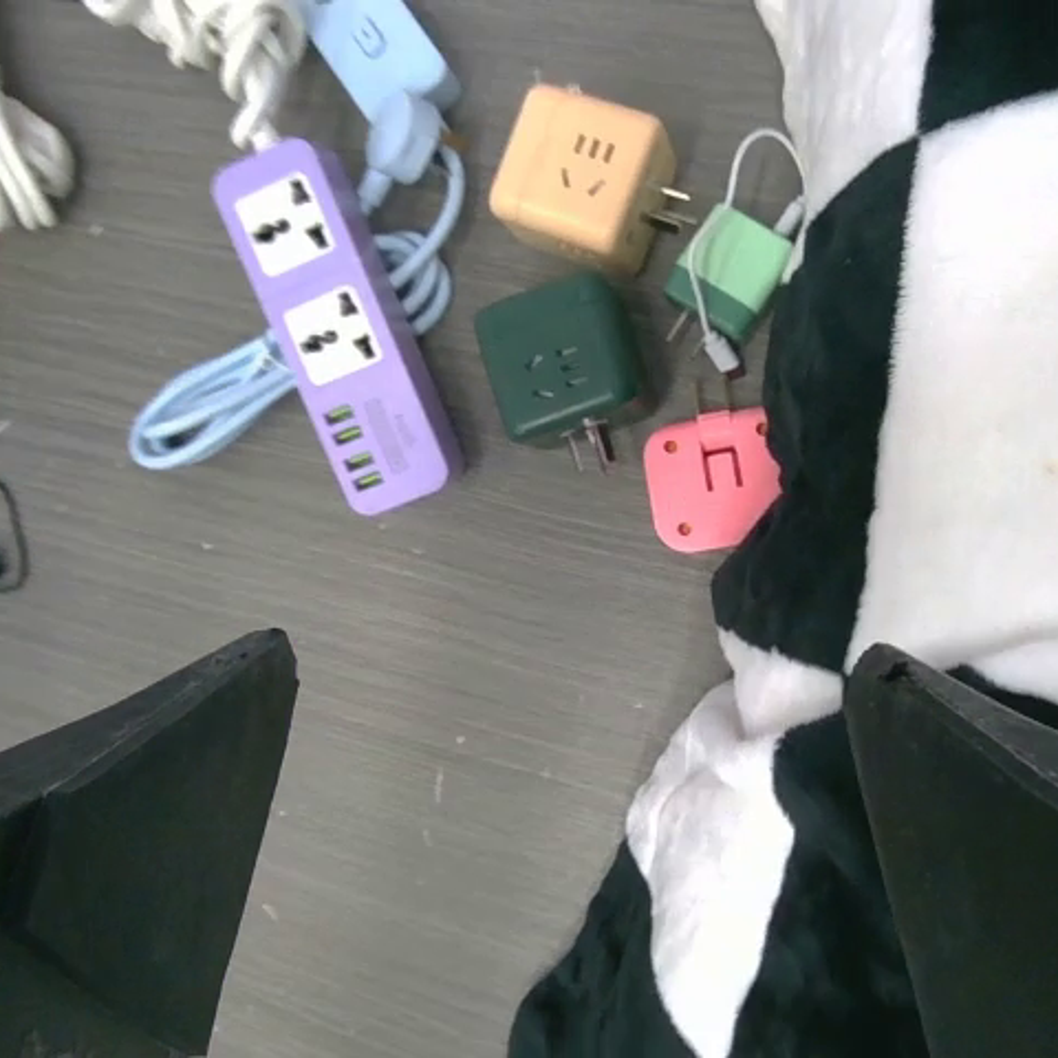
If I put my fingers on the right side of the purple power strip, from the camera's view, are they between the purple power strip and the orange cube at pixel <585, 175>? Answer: yes
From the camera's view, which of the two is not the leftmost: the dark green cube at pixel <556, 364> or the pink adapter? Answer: the pink adapter
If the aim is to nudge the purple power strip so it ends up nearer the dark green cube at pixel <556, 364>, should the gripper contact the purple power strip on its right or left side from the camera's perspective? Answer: left
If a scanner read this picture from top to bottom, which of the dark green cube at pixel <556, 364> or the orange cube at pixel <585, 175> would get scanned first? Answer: the orange cube
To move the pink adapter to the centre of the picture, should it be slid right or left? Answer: left
